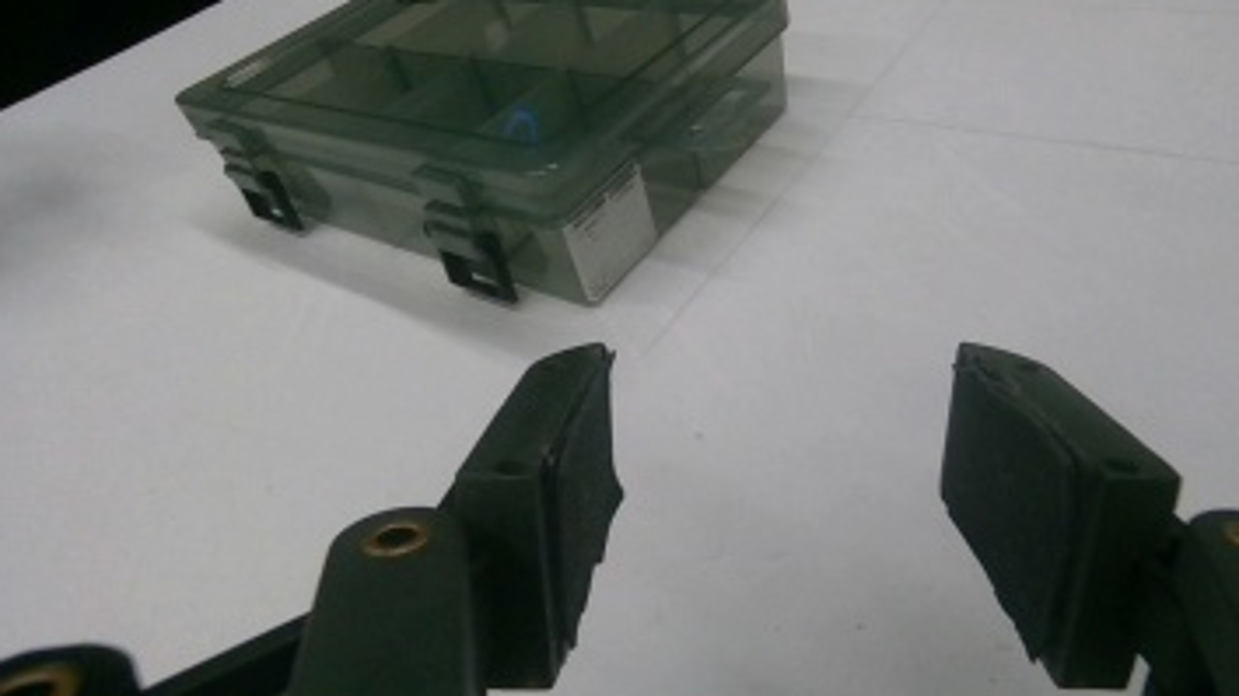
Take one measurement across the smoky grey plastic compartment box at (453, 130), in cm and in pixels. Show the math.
True size ≈ 21.0 cm
Endpoints: (189, 120), (749, 143)
Size in the image = sqrt((749 - 189)^2 + (143 - 120)^2) = 560 px
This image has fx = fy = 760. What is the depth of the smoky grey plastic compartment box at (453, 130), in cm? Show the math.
Distance = focal length * true size / size in the image = 760 * 21.0 / 560 = 28.5 cm
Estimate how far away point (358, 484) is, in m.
0.20
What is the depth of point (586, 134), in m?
0.21
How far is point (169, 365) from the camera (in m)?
0.25
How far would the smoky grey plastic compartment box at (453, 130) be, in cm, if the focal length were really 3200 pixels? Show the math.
Distance = focal length * true size / size in the image = 3200 * 21.0 / 560 = 120.0 cm
